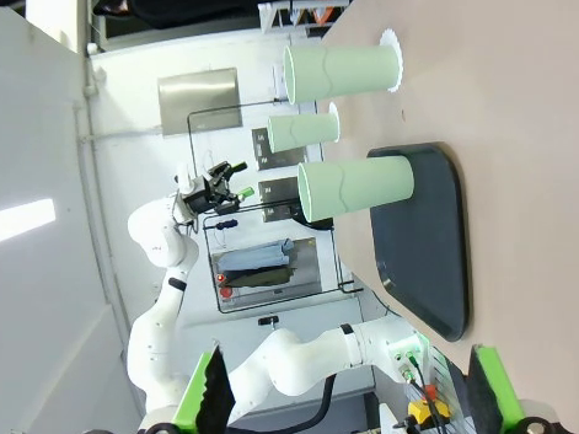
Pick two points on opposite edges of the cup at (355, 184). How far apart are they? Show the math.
Physical span ≈ 7.0 cm
Edge pixels: (352, 161), (360, 210)
Apparent span = √((360 − 352)² + (210 − 161)²) = 50 px
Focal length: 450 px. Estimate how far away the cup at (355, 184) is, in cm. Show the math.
Distance from the camera = focal length × physical span / apparent span = 450 × 7.0 / 50 = 63.0 cm
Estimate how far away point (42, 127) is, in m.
2.791
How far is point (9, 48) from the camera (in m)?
2.206
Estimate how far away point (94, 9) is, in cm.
200.1
